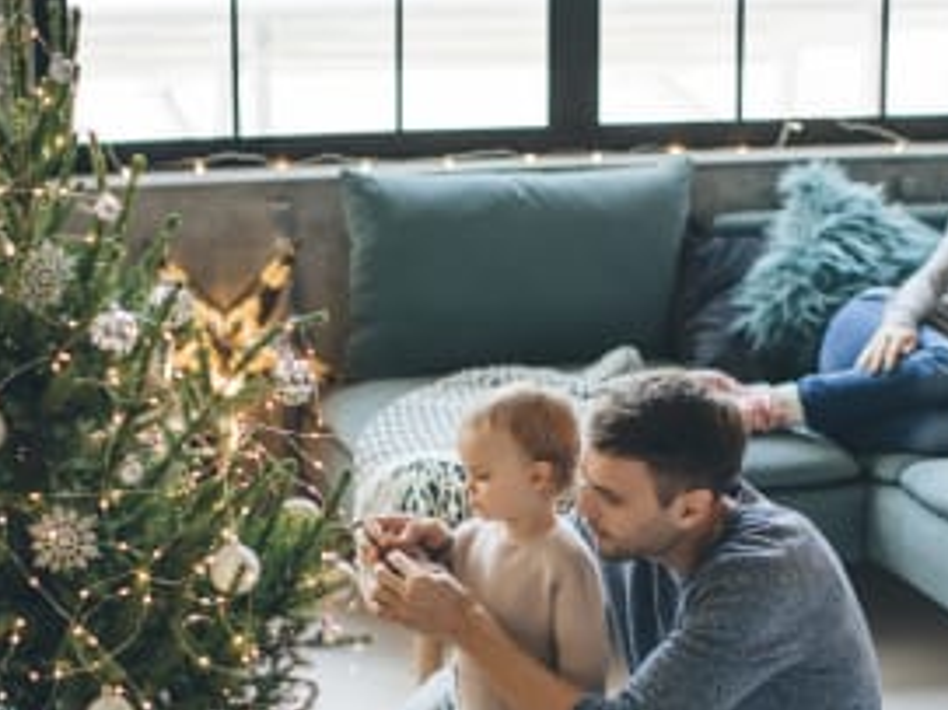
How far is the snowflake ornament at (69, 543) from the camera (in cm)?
277.3
